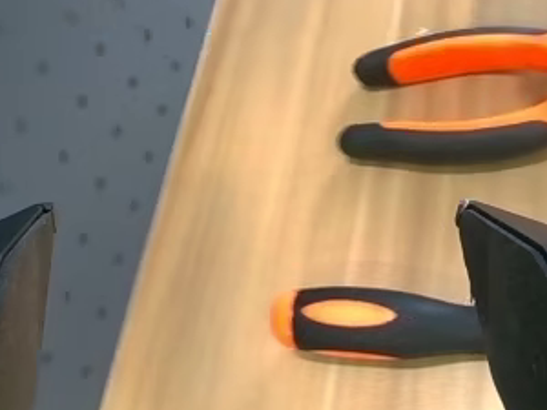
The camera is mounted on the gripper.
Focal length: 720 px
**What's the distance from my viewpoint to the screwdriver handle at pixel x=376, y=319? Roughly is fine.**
250 mm

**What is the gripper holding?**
The gripper is open and doesn't appear to be holding anything.

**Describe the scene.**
A light wooden surface holds a tool with two orange and black handles, like pliers, and below it a black and orange handle like a screwdriver's. To the left is a grey surface with dark spots. Dark gripper jaws show at the left and right edges.

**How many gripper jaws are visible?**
Two gripper jaws are visible.

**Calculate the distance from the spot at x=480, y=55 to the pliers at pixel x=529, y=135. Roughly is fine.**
40 mm

